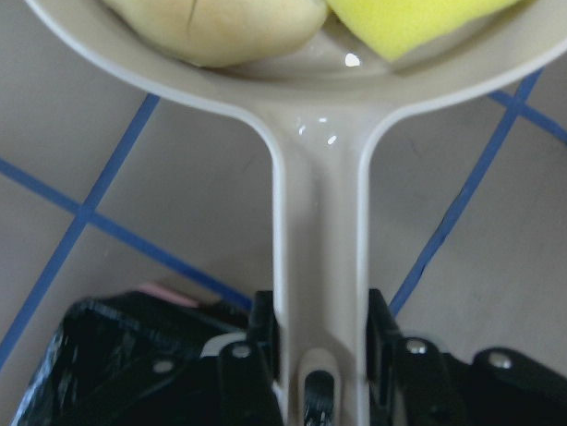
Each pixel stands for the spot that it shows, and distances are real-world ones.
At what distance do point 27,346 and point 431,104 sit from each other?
1.079 ft

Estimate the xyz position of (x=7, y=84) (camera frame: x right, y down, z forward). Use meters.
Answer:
(-0.200, -0.093, 0.314)

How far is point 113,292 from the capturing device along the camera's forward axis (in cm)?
32.3

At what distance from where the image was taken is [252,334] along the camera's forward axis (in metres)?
0.123

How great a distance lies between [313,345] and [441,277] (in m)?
0.219

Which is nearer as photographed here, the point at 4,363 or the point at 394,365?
the point at 394,365

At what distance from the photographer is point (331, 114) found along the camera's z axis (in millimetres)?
152

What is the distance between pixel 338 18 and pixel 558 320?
11.85 inches

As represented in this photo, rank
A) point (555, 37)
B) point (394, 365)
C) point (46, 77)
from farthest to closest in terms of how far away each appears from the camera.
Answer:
point (46, 77)
point (555, 37)
point (394, 365)

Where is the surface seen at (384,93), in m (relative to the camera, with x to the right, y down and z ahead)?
(0.039, -0.046, 0.164)

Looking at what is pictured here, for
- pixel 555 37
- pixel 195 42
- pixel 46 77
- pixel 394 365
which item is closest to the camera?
pixel 394 365

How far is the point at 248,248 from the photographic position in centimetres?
32.5

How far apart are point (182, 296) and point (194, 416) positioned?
0.229m

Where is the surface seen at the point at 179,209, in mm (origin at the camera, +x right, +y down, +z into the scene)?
(-77, -3, 322)

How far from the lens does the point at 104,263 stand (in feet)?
1.055

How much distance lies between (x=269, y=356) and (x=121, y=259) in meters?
0.230

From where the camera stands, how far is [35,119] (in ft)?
1.034

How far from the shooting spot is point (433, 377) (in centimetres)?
9.8

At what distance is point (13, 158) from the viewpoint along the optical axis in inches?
12.44

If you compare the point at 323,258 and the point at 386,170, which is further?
the point at 386,170

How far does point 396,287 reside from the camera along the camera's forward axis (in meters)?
0.332

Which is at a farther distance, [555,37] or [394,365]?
[555,37]
